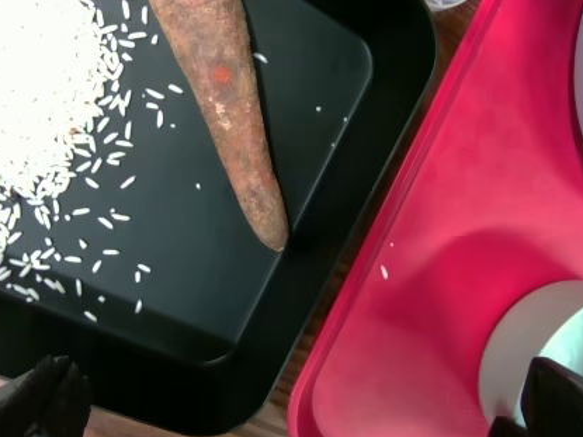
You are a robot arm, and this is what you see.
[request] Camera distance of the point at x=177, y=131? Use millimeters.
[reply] The depth is 191 mm.
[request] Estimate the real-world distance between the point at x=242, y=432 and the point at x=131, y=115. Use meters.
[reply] Estimated: 0.156 m.
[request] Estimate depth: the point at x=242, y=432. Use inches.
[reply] Maybe 8.8 in.
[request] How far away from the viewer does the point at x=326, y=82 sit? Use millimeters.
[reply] Depth: 200 mm.
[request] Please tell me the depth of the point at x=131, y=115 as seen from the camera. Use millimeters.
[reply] Looks like 187 mm.
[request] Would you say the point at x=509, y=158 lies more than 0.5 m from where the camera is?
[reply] No.
